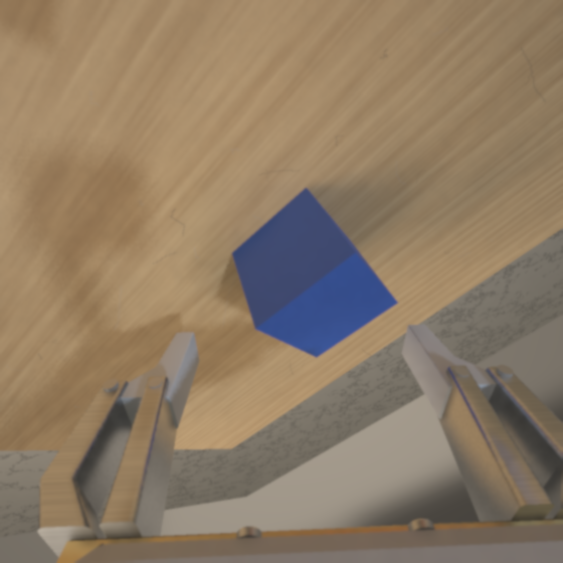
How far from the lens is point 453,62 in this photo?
10.9 centimetres

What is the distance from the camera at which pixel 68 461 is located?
3.04 inches

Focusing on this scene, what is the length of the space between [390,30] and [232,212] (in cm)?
8.1

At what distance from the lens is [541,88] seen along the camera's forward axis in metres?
0.128

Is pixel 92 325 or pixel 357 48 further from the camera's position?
pixel 92 325

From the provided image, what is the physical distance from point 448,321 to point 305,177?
2.812 m

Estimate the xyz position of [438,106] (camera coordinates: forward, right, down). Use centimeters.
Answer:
(11.9, 6.3, -7.1)

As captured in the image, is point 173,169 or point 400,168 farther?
point 400,168

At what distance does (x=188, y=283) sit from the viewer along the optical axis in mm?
143

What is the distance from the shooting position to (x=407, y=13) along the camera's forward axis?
0.307 ft

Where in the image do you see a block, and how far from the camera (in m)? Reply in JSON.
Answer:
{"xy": [308, 278], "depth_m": 0.104}

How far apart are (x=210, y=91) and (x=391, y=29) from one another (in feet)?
0.202

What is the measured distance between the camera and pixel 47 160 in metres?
0.091

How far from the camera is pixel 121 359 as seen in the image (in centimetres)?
16.7

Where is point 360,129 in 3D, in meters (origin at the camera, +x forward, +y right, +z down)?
(0.116, 0.031, -0.059)

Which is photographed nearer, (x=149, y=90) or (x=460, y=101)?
(x=149, y=90)

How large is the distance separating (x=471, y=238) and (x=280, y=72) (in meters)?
0.160

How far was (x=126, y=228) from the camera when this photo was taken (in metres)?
0.114
